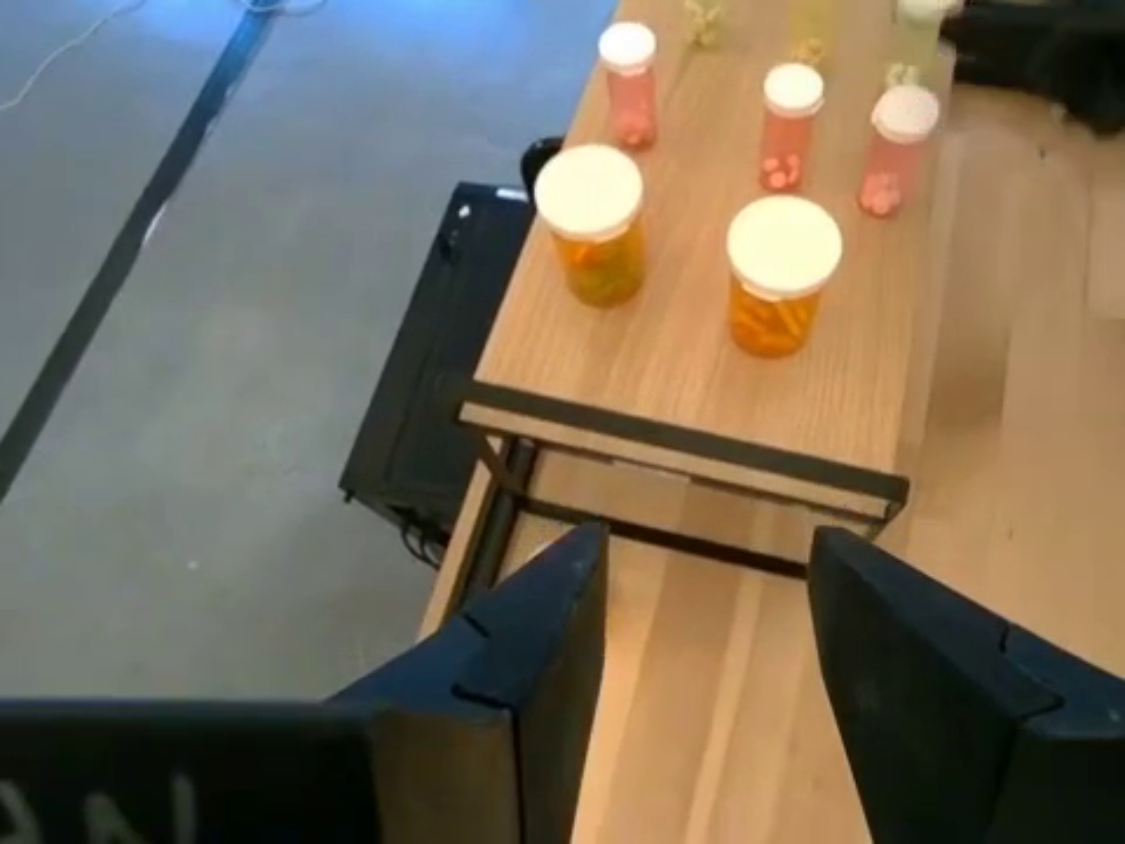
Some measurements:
Edge to edge, the white cap located at (587, 188) spans 4.7 centimetres.
The vector from the small pink medicine bottle located at (629, 43) to the white cap located at (587, 188) has a length of 9.4 centimetres.
